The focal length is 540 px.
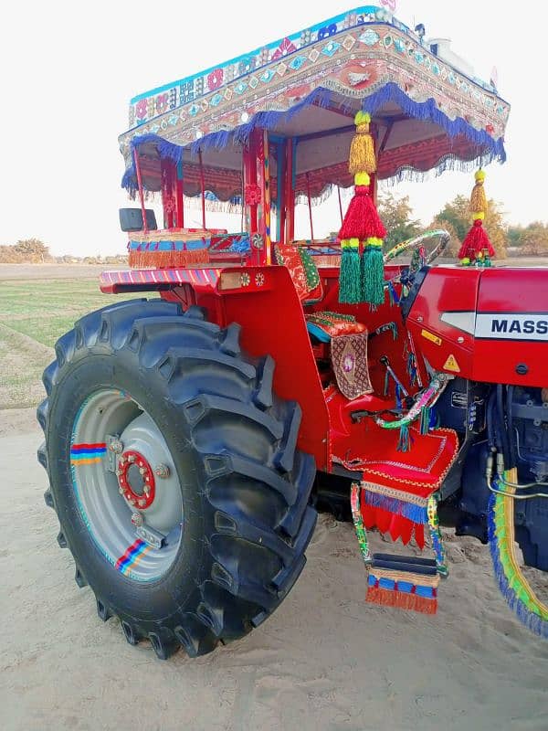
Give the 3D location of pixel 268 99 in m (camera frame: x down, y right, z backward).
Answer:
(-1.12, -0.02, -2.24)

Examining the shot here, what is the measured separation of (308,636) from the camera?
2.25 meters

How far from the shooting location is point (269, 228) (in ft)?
9.38

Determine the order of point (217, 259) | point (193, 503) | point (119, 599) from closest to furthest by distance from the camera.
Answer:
point (193, 503)
point (119, 599)
point (217, 259)

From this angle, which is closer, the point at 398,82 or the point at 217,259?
the point at 398,82

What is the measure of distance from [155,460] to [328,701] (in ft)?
3.66

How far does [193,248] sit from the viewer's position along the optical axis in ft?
9.78

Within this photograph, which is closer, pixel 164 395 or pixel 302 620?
pixel 164 395

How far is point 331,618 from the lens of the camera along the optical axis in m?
2.37

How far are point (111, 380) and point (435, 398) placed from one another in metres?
1.28

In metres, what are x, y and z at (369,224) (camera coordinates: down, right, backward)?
(-0.57, 0.38, -2.16)

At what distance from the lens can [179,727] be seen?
5.97 feet

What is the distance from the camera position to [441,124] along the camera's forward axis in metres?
2.36

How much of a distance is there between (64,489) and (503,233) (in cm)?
1156

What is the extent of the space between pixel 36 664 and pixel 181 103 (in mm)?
2566

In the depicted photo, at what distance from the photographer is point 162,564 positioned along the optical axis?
7.32 feet

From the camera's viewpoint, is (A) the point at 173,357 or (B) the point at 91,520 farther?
(B) the point at 91,520

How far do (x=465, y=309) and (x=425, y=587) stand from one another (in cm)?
102

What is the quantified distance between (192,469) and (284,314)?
2.35ft

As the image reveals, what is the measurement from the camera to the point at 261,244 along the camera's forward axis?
9.27 feet

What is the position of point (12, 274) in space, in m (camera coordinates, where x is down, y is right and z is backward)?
(-3.46, -9.95, -20.36)

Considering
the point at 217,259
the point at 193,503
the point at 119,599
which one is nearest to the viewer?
the point at 193,503

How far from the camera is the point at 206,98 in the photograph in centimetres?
250
